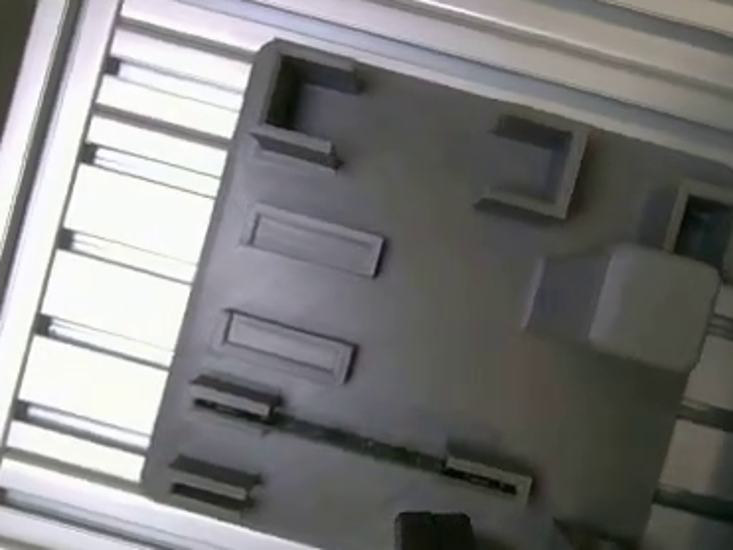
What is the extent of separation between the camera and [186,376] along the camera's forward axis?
33.9 centimetres

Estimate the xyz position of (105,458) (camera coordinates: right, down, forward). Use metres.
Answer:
(-0.117, 0.082, 0.347)

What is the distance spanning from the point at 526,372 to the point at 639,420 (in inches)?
2.11

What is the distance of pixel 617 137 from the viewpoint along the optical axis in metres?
0.335

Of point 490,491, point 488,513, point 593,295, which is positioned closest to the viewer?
point 593,295

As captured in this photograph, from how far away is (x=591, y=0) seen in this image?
344mm

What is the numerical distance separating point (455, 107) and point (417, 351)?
106mm

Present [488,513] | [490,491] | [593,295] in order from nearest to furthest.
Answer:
[593,295] → [490,491] → [488,513]

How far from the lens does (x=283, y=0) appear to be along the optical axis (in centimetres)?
34.9

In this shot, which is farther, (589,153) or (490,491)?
(589,153)

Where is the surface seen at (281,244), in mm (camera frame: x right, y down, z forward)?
(-36, -13, 331)

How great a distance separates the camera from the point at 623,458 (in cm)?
33.4

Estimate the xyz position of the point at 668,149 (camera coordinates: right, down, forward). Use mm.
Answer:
(130, -54, 334)

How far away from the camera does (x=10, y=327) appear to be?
34.9 centimetres

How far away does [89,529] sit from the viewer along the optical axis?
13.73 inches

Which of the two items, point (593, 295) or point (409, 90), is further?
point (409, 90)

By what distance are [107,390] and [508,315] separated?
0.181 m

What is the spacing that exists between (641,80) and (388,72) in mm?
111

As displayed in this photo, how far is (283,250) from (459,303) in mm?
78

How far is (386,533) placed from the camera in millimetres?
333

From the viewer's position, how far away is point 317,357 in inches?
12.91

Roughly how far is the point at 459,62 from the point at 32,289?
216 millimetres
